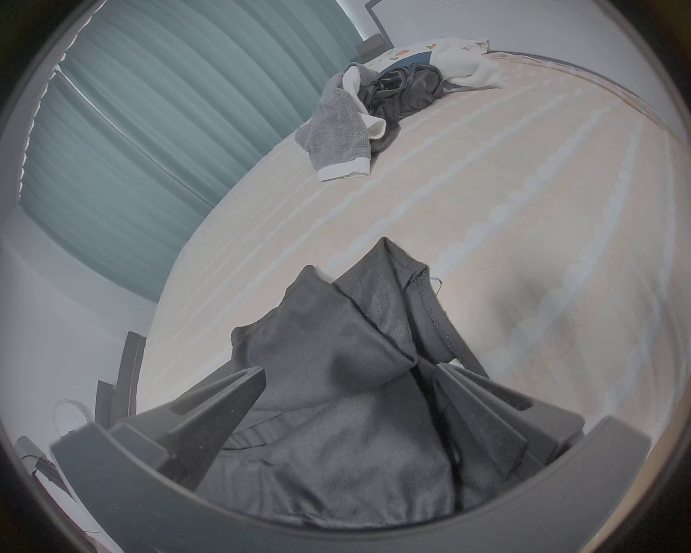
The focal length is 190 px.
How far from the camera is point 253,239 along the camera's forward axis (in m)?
0.344

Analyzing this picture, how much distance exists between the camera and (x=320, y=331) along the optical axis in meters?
0.160

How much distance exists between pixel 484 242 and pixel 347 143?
0.770ft

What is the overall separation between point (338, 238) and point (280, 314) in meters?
0.106

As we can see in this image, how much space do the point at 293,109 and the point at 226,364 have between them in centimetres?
156.6

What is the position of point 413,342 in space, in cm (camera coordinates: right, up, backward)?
(4.5, -4.4, -11.6)

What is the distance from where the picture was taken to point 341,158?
0.259 m

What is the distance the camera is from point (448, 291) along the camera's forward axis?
0.123 metres

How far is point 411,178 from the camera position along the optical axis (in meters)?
0.196

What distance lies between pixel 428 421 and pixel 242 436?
192 millimetres

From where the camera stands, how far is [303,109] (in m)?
1.053

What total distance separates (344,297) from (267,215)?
299mm

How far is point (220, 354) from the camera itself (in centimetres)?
23.2

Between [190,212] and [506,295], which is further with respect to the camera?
[190,212]

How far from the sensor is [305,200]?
30.2 cm

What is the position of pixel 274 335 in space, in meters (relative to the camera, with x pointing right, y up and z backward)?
(-0.075, -0.062, -0.187)

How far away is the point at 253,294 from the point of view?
0.824ft

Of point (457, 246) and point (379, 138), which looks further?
point (379, 138)

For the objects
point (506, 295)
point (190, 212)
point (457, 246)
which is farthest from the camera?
point (190, 212)

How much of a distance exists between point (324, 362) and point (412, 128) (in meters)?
0.362

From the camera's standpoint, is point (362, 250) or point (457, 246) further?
point (362, 250)

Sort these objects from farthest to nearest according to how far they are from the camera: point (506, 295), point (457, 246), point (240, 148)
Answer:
1. point (240, 148)
2. point (457, 246)
3. point (506, 295)

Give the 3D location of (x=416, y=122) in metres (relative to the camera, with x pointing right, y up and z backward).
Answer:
(0.125, 0.271, -0.259)
